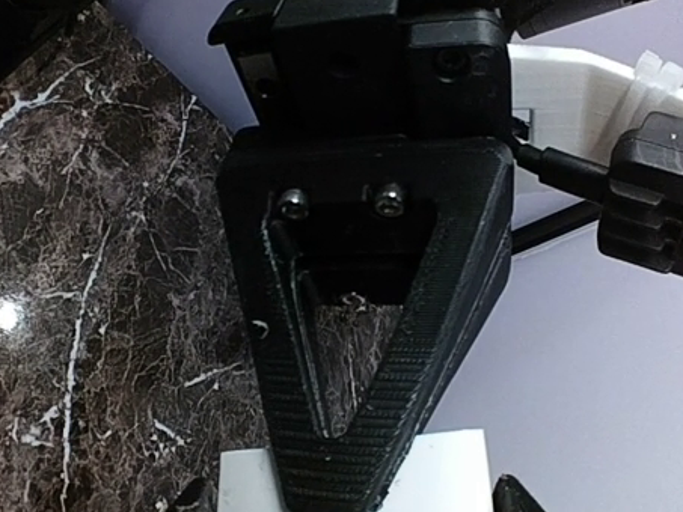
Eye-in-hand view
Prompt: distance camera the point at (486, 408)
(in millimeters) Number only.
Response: 730

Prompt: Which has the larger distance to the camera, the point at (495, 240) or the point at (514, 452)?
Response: point at (514, 452)

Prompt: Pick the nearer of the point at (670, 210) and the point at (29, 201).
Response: point at (670, 210)

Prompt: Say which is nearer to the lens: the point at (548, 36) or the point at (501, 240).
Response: point at (501, 240)

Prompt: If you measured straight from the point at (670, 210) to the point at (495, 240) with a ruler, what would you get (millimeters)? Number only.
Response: 42

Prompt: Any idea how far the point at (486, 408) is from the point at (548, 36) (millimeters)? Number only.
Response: 538

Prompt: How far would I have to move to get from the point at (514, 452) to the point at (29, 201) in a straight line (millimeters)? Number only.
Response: 666

